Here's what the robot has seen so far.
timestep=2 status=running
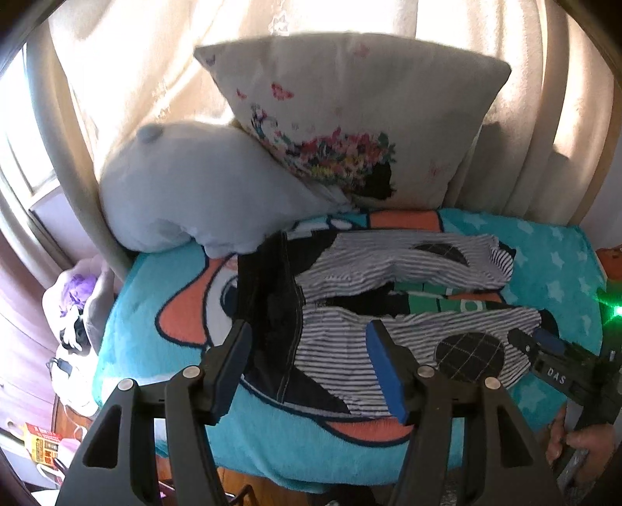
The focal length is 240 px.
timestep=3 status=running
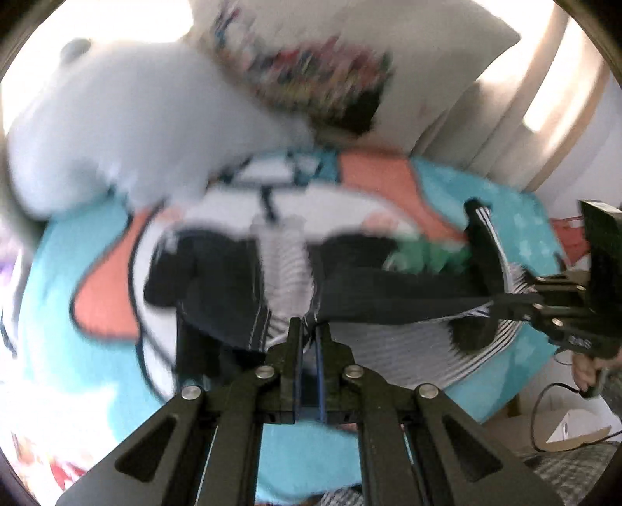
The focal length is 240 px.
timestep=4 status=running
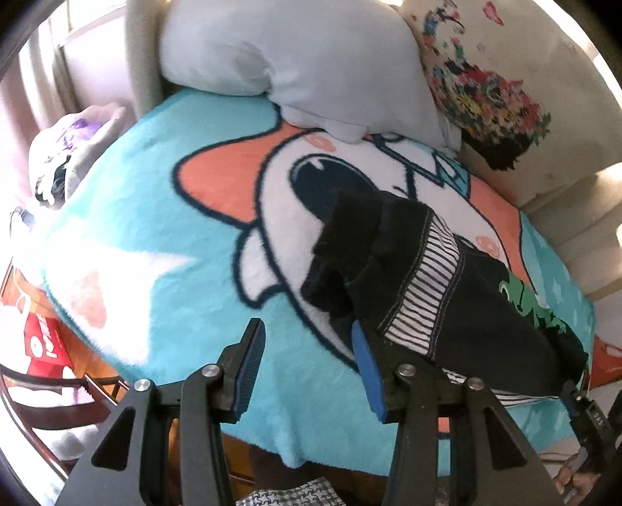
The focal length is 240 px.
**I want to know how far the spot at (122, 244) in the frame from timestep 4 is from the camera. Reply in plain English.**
That's 15.8 cm.

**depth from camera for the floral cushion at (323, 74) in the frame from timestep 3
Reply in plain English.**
18.5 cm or so.

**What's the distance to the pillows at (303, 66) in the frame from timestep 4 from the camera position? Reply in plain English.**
About 18.8 cm from the camera.

